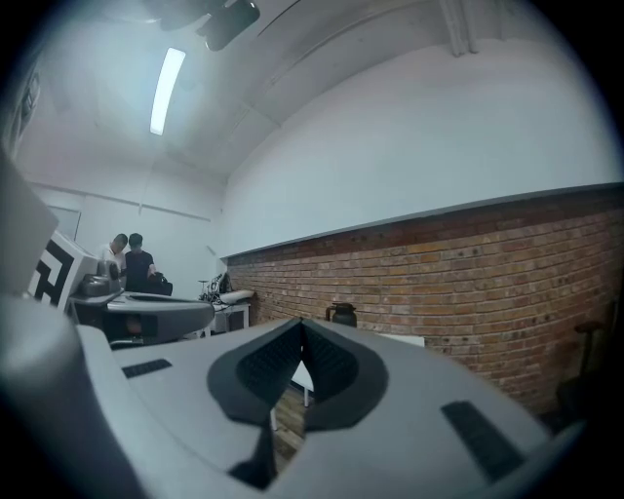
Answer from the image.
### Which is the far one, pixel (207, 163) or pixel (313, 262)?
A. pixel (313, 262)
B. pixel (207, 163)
B.

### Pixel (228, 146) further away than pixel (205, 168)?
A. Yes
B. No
B.

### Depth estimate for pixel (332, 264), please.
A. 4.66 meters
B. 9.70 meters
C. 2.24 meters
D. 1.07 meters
D.

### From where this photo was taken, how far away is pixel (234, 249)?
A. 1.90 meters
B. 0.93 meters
A.

